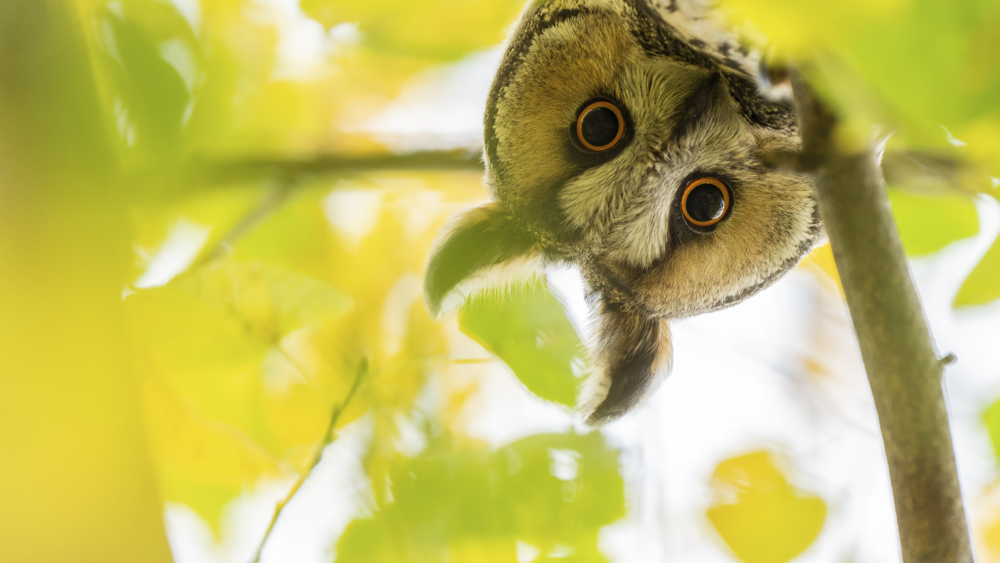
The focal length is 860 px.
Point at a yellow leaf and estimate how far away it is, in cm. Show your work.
Pixel: (763, 513)
Opposite edges: (719, 464), (799, 553)
Apparent size = sqrt((799 - 719)**2 + (553 - 464)**2) = 120 px
Real size ~ 4.4 cm
Distance = focal length * real size / apparent size = 860 * 4.4 / 120 = 31.5 cm
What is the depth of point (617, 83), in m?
0.292
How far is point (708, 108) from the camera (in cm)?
29.6
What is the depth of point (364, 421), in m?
0.263
